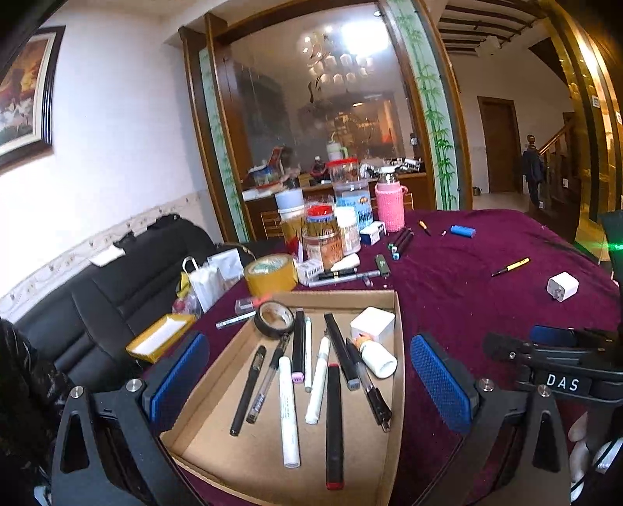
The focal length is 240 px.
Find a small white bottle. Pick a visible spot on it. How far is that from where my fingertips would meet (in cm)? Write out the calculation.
Where the fingertips would meet: at (309, 324), depth ≈ 13.1 cm
Small white bottle: at (375, 357), depth ≈ 23.8 cm
Ahead = object depth - fingertip depth = 23.8 - 13.1 = 10.7 cm
Right of the fingertips ≈ 7.1 cm
Down from the fingertips ≈ 6.9 cm
Distance = √(ahead² + right² + down²) = √(10.7² + 7.1² + 6.9²) = 14.6 cm
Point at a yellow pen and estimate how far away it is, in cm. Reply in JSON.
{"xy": [510, 266], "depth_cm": 35.6}
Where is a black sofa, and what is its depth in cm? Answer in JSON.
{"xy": [116, 272], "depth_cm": 88.5}
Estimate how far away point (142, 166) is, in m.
1.240
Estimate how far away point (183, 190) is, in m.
1.627
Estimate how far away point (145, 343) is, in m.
0.807
